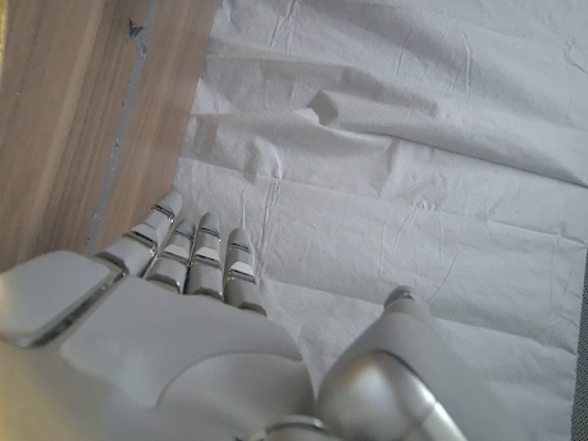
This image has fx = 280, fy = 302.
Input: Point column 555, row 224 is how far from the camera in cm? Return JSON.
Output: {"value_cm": 67.9}
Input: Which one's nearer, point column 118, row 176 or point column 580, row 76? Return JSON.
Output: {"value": "point column 118, row 176"}
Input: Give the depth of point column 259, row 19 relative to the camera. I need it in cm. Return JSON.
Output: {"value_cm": 58.2}
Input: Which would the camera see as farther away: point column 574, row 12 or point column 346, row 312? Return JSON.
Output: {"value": "point column 574, row 12"}
